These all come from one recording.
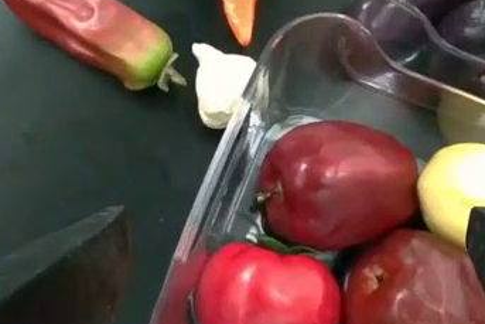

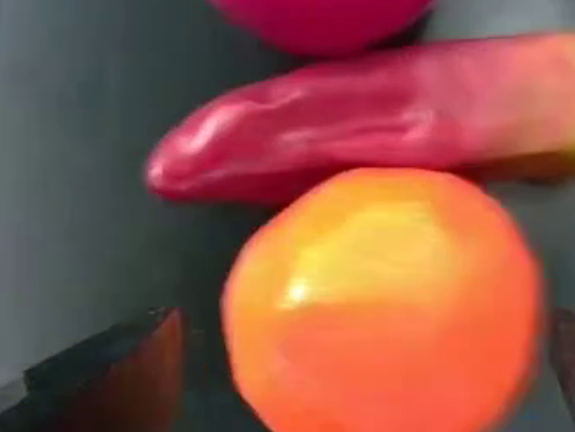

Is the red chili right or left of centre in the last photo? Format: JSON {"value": "right"}
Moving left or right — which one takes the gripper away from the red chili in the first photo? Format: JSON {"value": "right"}
